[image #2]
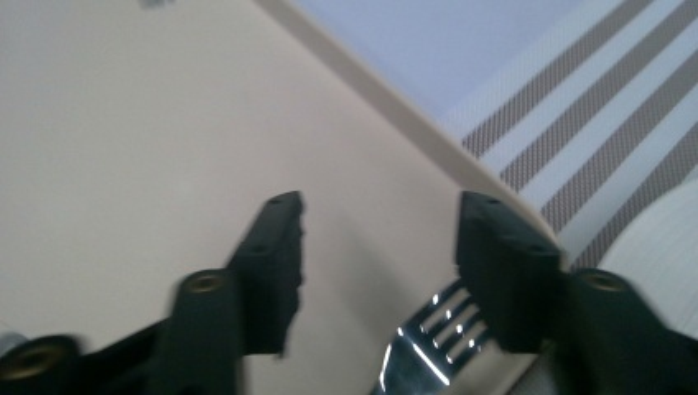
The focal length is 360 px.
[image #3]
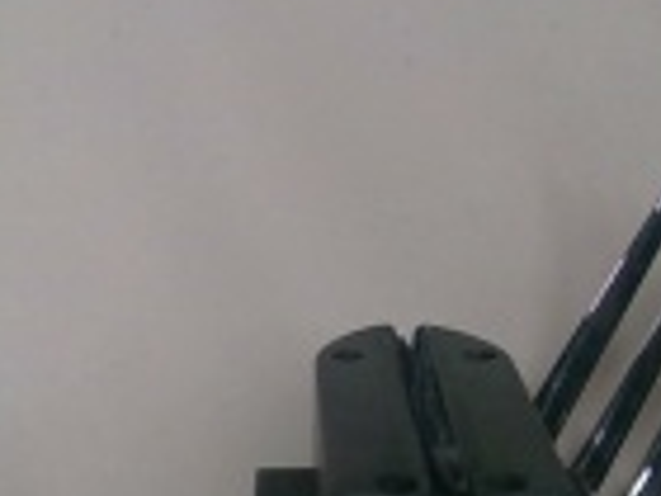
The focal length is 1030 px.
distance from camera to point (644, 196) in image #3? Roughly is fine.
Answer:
13 cm
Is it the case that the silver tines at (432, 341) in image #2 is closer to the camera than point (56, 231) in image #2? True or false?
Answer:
True
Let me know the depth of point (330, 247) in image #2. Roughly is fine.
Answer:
16 cm
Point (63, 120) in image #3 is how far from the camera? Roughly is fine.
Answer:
14 cm
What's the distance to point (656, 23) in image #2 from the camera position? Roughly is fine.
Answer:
22 cm
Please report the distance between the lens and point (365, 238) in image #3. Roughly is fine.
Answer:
13 cm
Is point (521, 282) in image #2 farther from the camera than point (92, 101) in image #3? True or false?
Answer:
False
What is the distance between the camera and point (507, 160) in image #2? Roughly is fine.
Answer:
18 cm
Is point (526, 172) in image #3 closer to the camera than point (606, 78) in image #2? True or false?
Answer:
True
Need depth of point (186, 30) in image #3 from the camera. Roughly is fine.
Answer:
14 cm
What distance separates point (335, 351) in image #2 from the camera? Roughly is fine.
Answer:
14 cm
